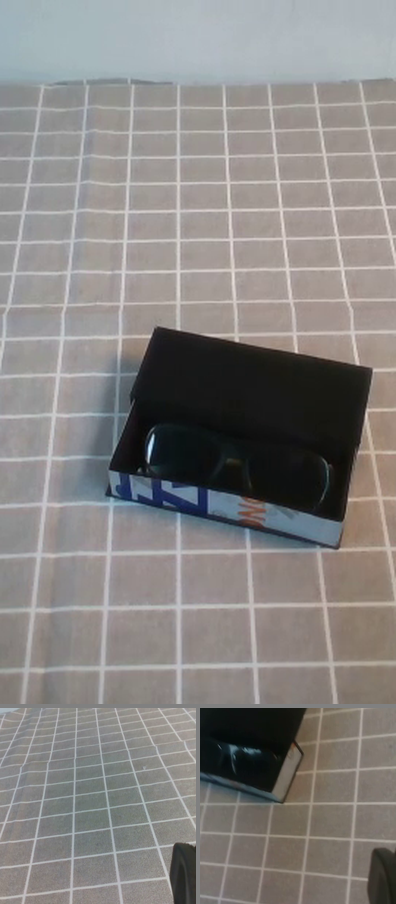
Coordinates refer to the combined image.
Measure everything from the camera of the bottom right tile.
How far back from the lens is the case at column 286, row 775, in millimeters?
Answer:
The distance between the lens and the case at column 286, row 775 is 350 mm.
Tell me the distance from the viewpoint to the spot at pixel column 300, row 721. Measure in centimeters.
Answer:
The z-distance from the camera to the spot at pixel column 300, row 721 is 34.6 cm.
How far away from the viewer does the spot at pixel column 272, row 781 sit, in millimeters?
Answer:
In this image, the depth of the spot at pixel column 272, row 781 is roughly 335 mm.
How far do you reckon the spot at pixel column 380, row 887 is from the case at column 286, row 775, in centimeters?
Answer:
As the crow flies, the spot at pixel column 380, row 887 to the case at column 286, row 775 is 26.8 cm.
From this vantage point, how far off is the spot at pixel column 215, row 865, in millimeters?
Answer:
The spot at pixel column 215, row 865 sits 362 mm from the camera.
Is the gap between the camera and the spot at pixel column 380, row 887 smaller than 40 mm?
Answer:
No
